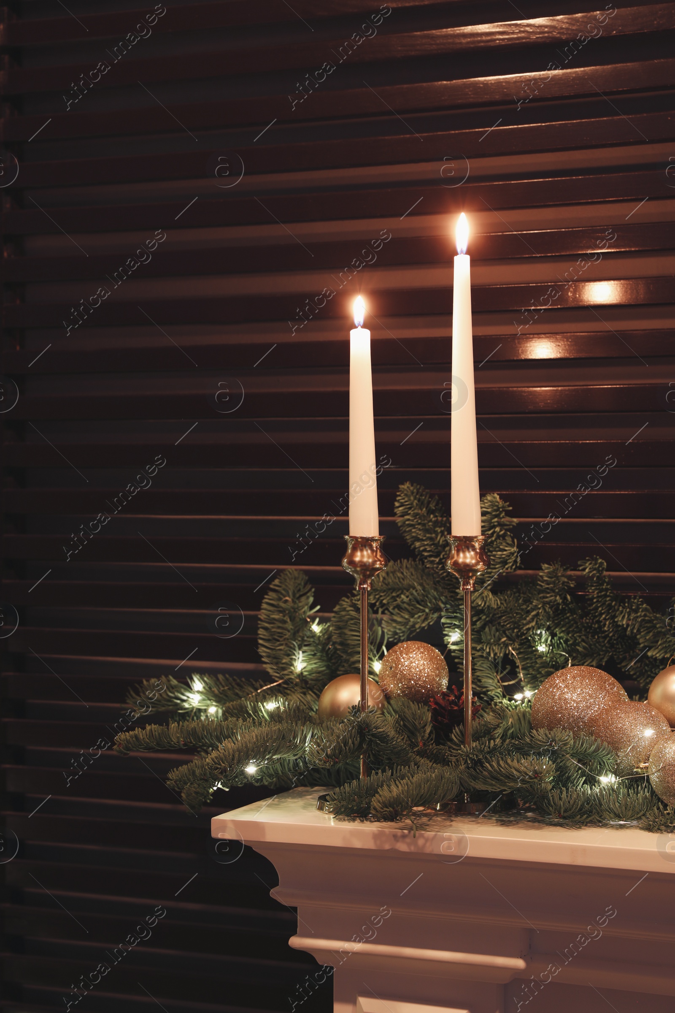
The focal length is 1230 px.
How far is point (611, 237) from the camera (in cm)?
117.0
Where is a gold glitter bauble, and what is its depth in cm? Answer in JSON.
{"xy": [575, 699], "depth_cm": 94.6}
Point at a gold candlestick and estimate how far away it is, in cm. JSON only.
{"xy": [364, 571], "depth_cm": 91.7}
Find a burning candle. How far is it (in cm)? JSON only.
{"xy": [463, 400], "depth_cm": 89.4}
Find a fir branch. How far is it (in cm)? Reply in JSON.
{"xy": [284, 624], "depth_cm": 113.8}
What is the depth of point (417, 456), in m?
1.220
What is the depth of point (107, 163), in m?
1.311
